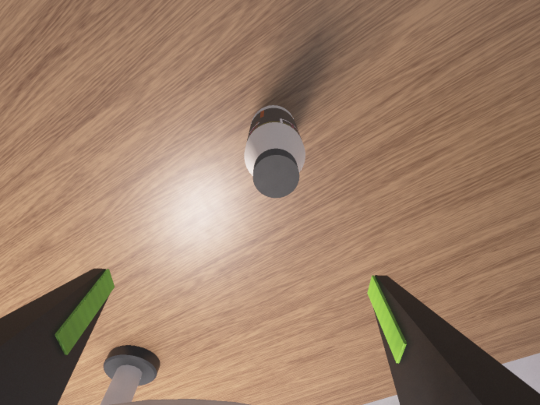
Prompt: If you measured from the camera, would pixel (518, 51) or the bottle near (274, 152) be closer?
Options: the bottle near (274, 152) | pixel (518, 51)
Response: the bottle near (274, 152)

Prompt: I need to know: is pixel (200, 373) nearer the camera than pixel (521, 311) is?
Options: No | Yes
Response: No

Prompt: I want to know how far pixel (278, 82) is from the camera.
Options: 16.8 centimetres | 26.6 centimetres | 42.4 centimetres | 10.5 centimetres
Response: 26.6 centimetres

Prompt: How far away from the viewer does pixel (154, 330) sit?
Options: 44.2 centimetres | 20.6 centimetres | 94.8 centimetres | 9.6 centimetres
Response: 44.2 centimetres

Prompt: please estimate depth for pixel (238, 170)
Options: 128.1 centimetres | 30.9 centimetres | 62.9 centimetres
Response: 30.9 centimetres

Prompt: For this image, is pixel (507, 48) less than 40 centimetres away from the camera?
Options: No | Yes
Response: Yes

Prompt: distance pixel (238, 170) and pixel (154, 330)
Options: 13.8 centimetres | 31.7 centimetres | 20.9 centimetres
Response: 31.7 centimetres

